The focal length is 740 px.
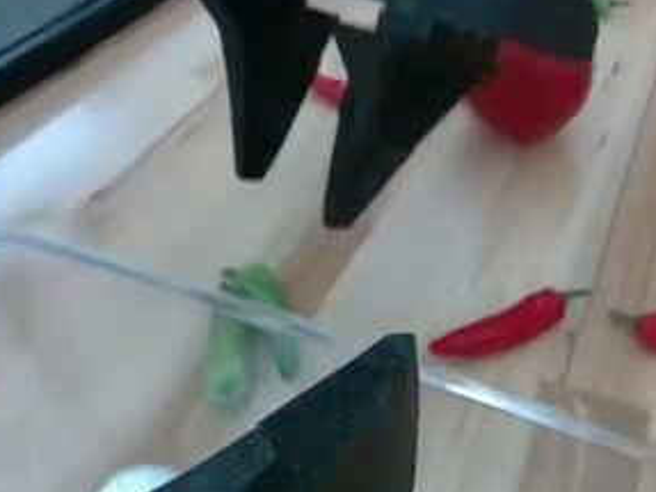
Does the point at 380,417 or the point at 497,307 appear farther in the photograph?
the point at 497,307

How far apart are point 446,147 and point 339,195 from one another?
0.125 m

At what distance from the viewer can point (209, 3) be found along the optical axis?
0.280 meters

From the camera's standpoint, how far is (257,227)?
0.339m

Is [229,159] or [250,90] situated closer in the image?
[250,90]

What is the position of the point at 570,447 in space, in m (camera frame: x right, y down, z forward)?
(0.079, 0.067, 0.234)

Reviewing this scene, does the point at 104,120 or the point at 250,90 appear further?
the point at 104,120

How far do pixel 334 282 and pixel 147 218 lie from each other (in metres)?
0.097

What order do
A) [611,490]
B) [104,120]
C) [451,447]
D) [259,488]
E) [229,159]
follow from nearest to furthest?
[259,488] → [611,490] → [451,447] → [229,159] → [104,120]

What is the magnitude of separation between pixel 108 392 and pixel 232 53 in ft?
0.422

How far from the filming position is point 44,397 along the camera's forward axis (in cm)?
28.3

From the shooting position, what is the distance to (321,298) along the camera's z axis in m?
0.301

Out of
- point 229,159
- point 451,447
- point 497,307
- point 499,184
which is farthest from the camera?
point 229,159

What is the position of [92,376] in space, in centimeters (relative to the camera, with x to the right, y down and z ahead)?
(-8.1, 4.6, 28.7)

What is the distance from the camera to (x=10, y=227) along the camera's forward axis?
0.359 metres

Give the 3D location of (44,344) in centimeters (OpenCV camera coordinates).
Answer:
(-10.2, 3.6, 30.2)

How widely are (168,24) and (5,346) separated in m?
0.262

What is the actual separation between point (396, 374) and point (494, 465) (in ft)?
0.519

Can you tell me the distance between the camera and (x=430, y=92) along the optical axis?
0.832 ft

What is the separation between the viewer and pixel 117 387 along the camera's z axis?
0.282 metres

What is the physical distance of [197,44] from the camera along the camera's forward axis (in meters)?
0.474

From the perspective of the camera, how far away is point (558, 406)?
0.809 ft
